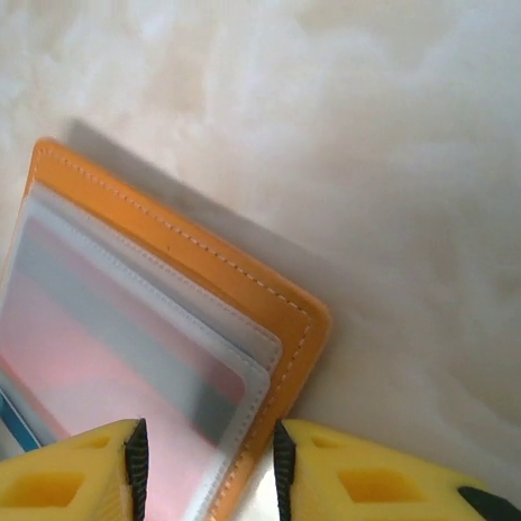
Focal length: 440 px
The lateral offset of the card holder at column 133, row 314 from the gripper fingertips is 19 mm left.
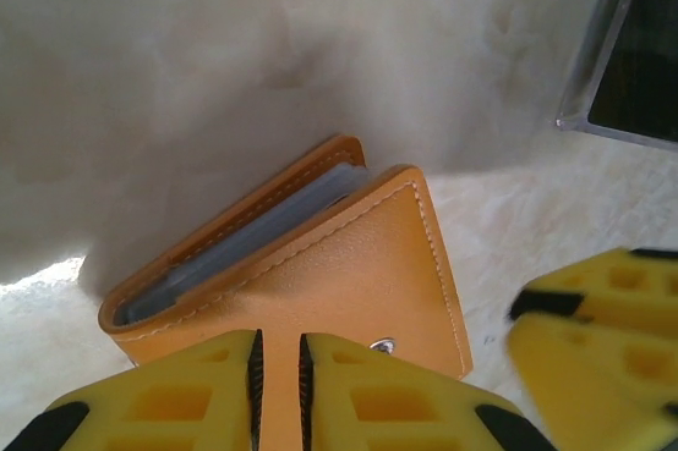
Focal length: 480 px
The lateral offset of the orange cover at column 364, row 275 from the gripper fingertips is 19 mm right.
